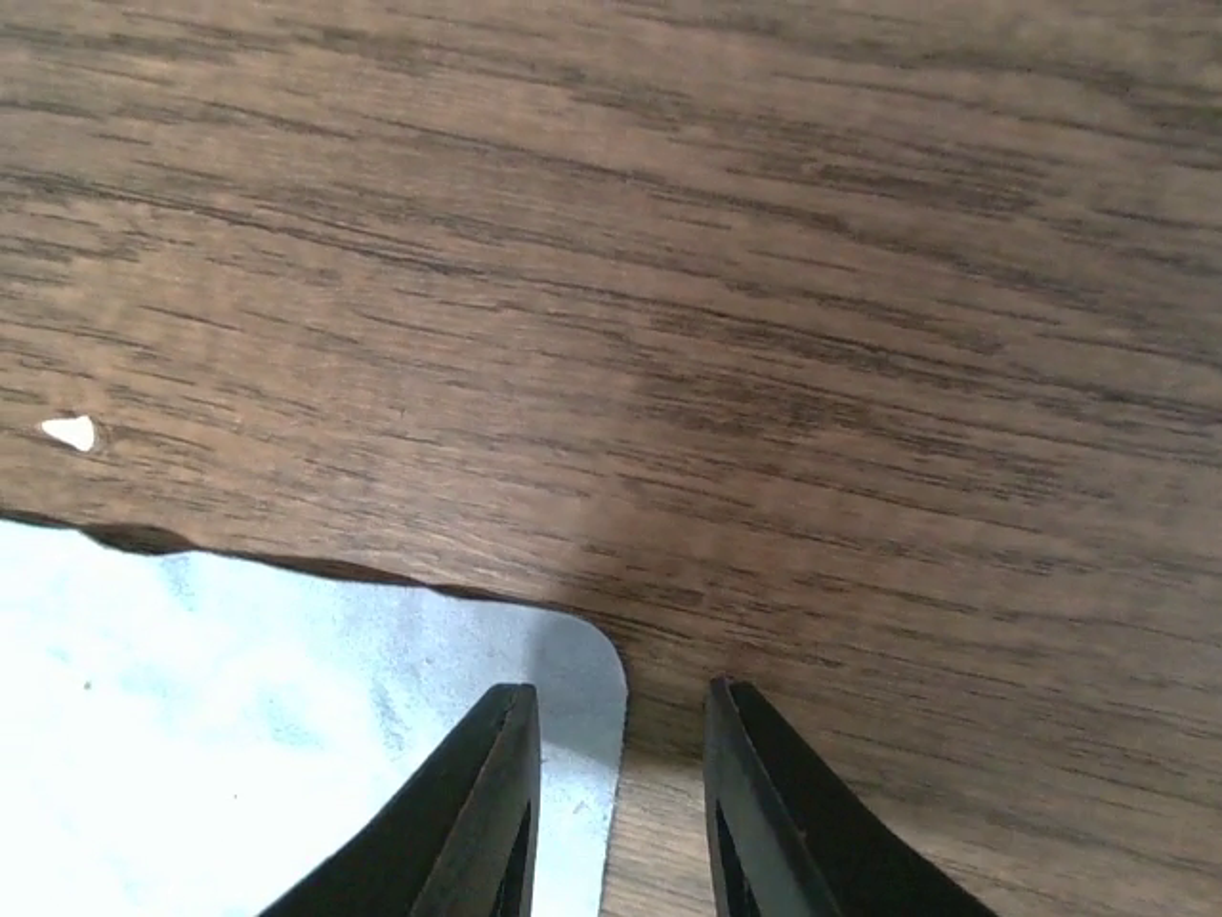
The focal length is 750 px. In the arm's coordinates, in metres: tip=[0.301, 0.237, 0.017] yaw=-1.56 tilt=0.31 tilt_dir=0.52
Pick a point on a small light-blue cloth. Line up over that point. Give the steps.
Small light-blue cloth: at (214, 715)
Spot straight below the gripper: (623, 712)
Gap right in the image: about -0.061 m
Gap up in the image: about -0.006 m
Image right, in the arm's axes = (cos(yaw), sin(yaw)) = (cos(-1.56), sin(-1.56)) = (0.011, -1.000)
Image up, in the arm's axes = (-sin(yaw), cos(yaw)) = (1.000, 0.011)
Move = gap right * image right + gap up * image up = -0.061 * (0.011, -1.000) + (-0.006) * (1.000, 0.011) = (-0.007, 0.061) m
Target = tip + move = (0.301, 0.237) + (-0.007, 0.061) = (0.294, 0.298) m
Distance to move = sqrt((-0.007)^2 + 0.061^2) = 0.061 m
Lined up already (within 0.02 m)? 0.061 >= 0.02, so no
